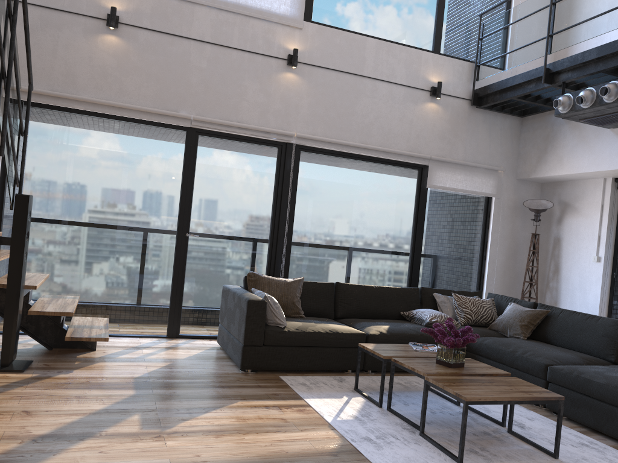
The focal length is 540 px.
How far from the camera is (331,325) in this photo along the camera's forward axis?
4.55 m

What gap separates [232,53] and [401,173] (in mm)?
2231

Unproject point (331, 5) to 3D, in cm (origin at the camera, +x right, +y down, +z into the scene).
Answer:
(24, -247, 564)

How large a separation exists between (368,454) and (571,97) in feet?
12.5

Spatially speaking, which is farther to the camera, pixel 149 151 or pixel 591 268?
pixel 591 268

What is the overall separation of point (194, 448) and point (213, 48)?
3.83m

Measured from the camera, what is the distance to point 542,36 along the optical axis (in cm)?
527

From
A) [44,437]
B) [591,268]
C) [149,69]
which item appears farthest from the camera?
[591,268]

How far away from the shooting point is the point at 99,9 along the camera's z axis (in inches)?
189

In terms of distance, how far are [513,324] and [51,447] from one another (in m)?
3.94

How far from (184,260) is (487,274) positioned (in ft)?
11.7

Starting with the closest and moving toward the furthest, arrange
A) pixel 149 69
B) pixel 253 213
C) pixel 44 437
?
1. pixel 44 437
2. pixel 149 69
3. pixel 253 213

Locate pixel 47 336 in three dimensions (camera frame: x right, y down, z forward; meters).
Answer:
(-2.11, 0.78, 4.34)

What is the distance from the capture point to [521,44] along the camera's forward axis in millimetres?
5532

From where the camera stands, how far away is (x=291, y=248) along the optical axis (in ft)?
18.4

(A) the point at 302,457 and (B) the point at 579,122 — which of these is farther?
(B) the point at 579,122

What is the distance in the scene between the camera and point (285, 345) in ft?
13.9

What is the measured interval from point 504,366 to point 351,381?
126 cm

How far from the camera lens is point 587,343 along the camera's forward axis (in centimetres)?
440

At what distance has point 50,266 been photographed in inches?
189

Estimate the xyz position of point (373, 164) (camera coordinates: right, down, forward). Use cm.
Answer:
(72, -83, 590)

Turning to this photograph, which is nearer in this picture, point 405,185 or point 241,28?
point 241,28

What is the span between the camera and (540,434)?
335cm
